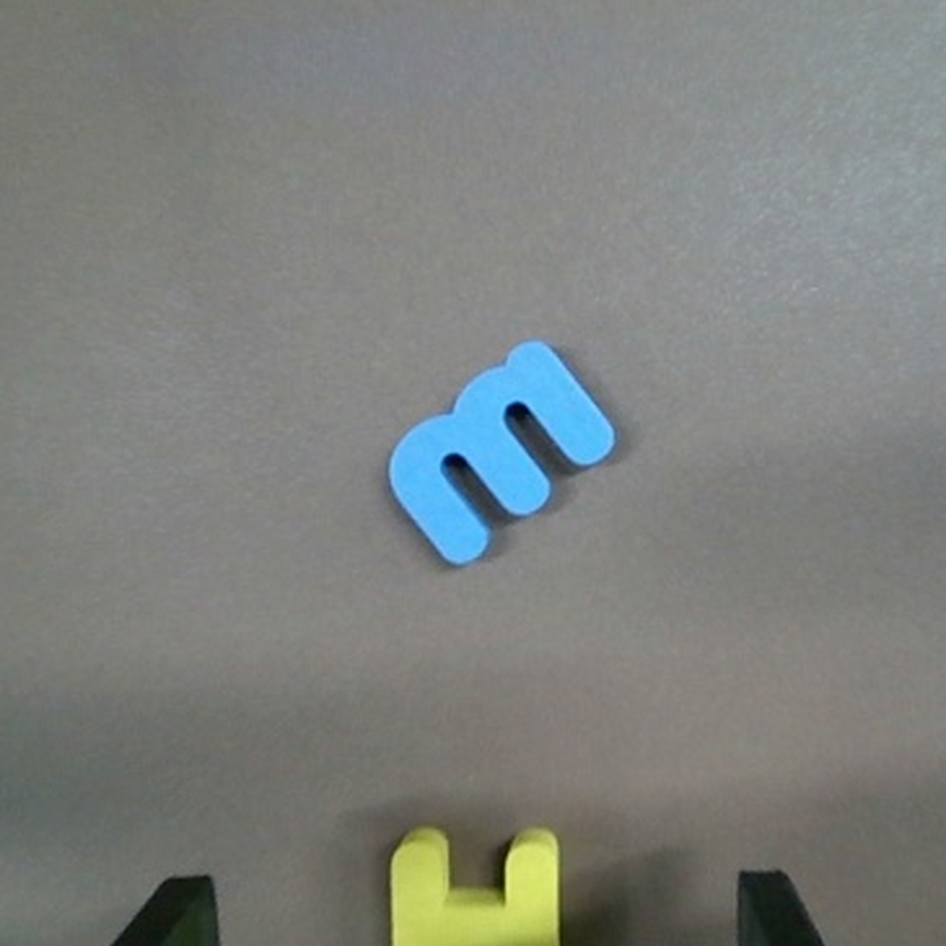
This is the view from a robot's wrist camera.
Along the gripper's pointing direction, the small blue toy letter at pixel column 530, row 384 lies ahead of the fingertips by 17 mm.
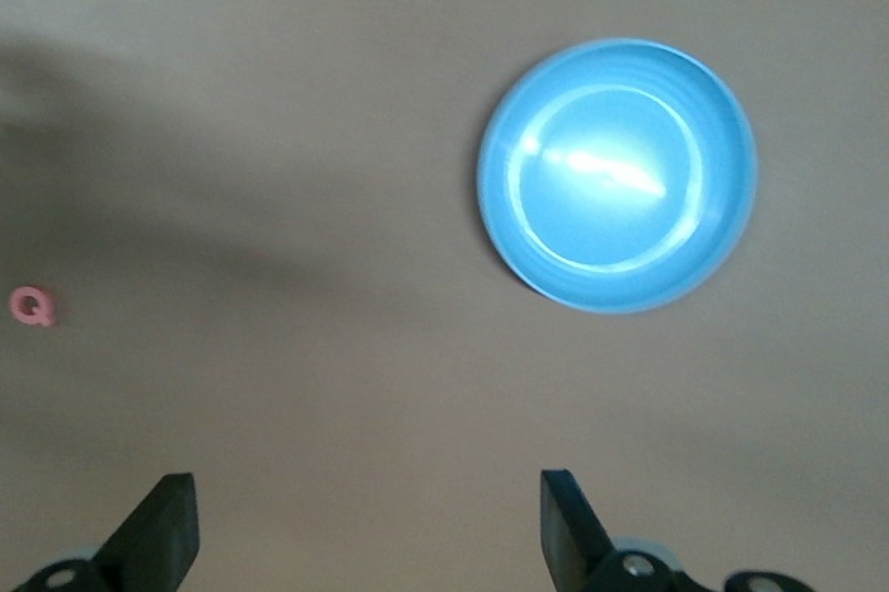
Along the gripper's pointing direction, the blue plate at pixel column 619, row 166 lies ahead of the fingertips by 290 mm.
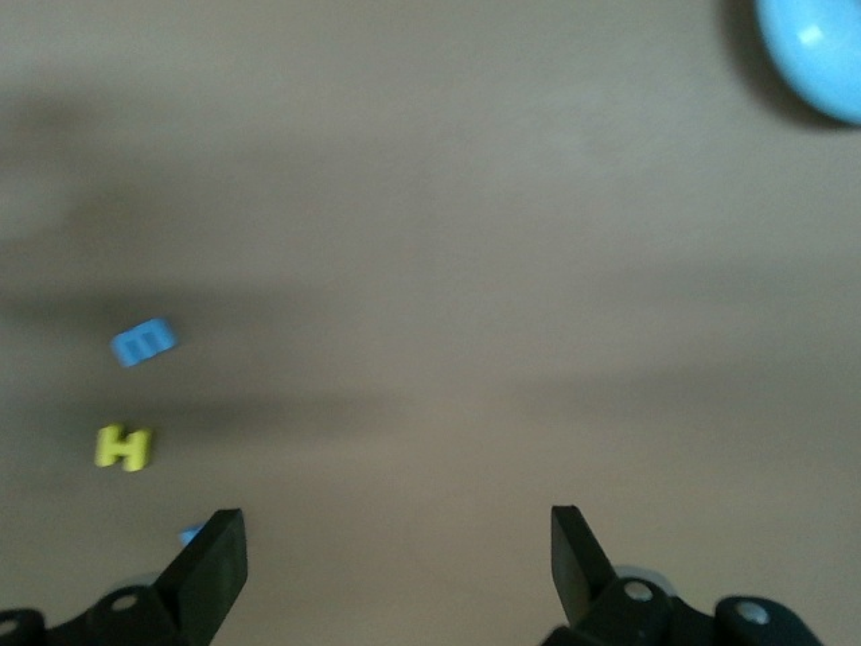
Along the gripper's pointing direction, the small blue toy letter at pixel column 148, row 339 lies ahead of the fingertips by 207 mm.
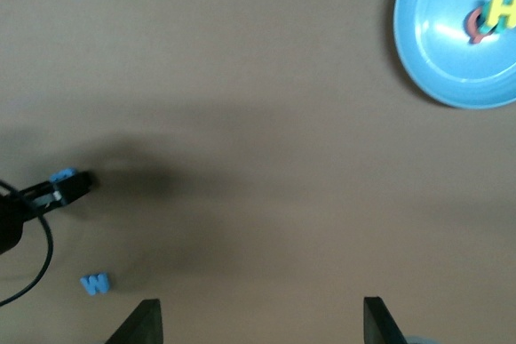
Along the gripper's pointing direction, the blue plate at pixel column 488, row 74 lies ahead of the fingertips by 241 mm.
